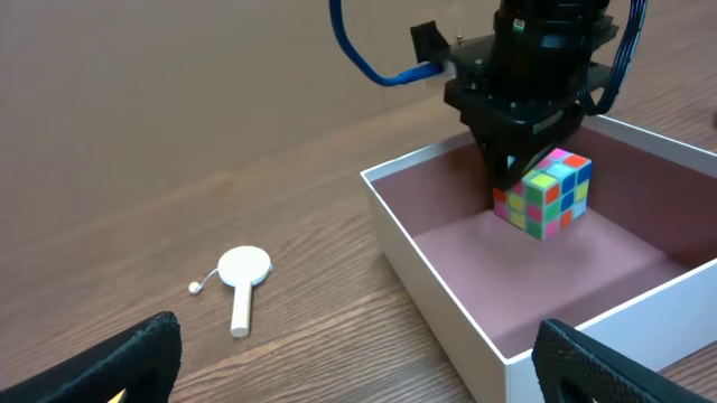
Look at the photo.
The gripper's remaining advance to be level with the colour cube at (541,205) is 0.19 metres.
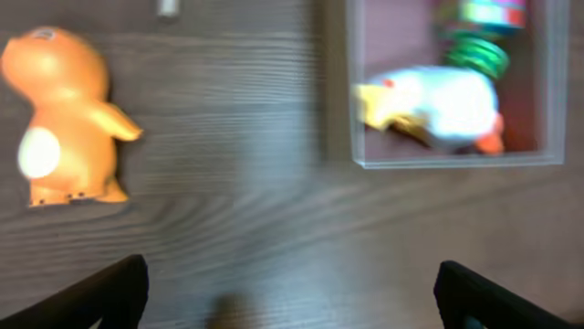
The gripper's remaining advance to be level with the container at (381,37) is 0.29 metres.
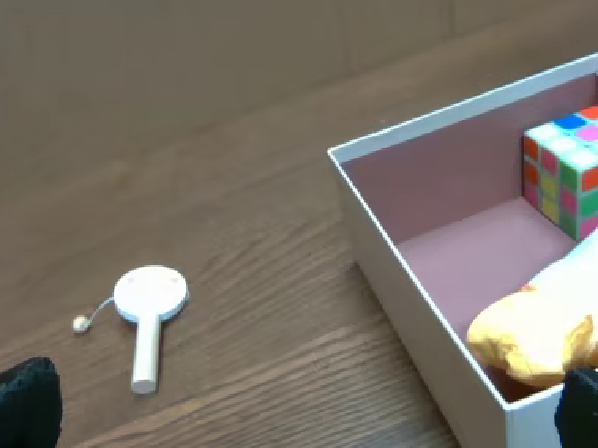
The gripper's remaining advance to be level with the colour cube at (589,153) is 0.21 metres.
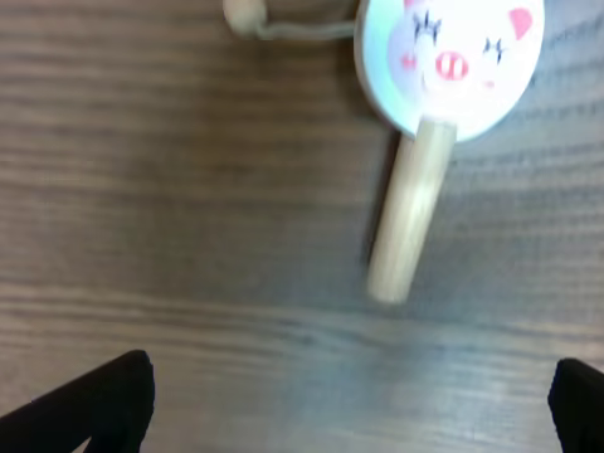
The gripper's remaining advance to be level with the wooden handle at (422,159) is 0.04 metres.
